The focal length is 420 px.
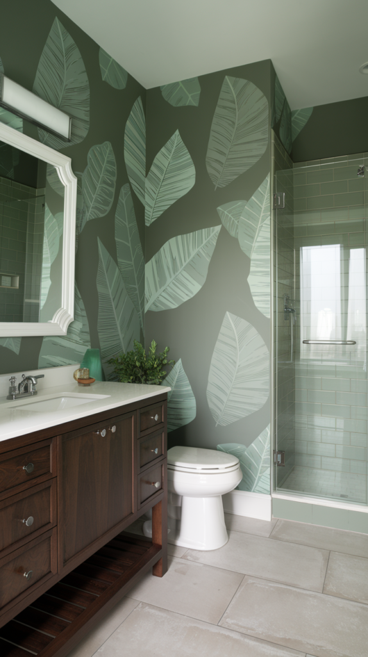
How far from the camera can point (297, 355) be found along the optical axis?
2.83m

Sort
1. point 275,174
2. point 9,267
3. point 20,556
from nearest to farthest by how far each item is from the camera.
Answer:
point 20,556 < point 9,267 < point 275,174

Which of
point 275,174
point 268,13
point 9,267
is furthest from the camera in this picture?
point 275,174

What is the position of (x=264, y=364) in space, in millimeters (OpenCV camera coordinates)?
(507, 224, 2666)

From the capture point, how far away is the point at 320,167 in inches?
110

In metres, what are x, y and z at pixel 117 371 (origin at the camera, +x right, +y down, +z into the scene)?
(-0.41, 0.27, 2.62)

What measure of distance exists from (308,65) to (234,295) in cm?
159

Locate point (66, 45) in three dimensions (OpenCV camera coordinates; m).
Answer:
(-0.62, -1.50, 2.24)

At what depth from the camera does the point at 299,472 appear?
9.04 ft

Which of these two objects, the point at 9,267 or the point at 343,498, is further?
the point at 343,498

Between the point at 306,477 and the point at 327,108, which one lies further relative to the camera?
the point at 327,108

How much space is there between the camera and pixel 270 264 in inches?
105

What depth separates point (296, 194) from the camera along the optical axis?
9.35 ft

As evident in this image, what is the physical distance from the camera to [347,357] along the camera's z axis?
8.82ft

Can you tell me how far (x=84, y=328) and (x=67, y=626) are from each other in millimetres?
1411

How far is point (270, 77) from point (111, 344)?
1960 mm

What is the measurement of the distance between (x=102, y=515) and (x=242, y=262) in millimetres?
1751

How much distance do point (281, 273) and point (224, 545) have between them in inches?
65.5

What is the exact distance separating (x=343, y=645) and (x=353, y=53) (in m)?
3.14

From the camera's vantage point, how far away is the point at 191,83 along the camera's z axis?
115 inches

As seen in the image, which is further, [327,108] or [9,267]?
[327,108]

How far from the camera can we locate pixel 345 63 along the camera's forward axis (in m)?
2.78

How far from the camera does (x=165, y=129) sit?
3012mm
